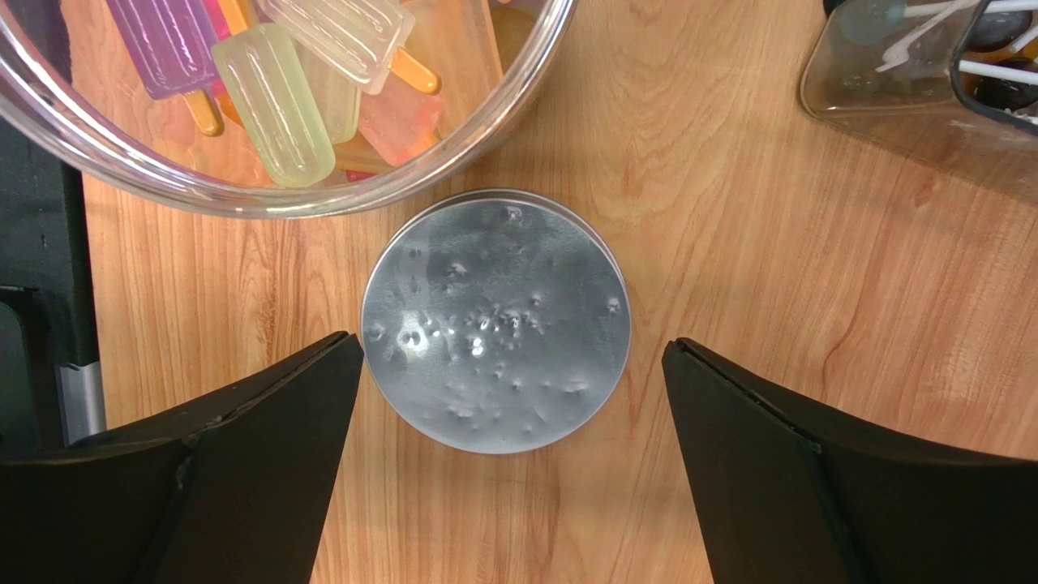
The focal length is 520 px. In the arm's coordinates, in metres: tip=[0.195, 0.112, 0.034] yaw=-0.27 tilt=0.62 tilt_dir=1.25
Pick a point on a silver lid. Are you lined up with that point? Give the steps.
Silver lid: pixel (496, 323)
Spot straight below the gripper: (510, 346)
Gap right in the image ≈ -0.004 m
Gap up in the image ≈ 0.007 m
Image right, in the arm's axes = (cos(yaw), sin(yaw)) = (cos(-0.27), sin(-0.27)) = (0.964, -0.267)
Image up, in the arm's axes = (-sin(yaw), cos(yaw)) = (0.267, 0.964)
Move = gap right × image right + gap up × image up = -0.004 × (0.964, -0.267) + 0.007 × (0.267, 0.964) = (-0.002, 0.008) m
Goal = tip + move = (0.195, 0.112) + (-0.002, 0.008) = (0.193, 0.120) m
Length of the move = √((-0.002)² + 0.008²) = 0.008 m
Lined up (within 0.02 m)? 0.008 < 0.02, so yes
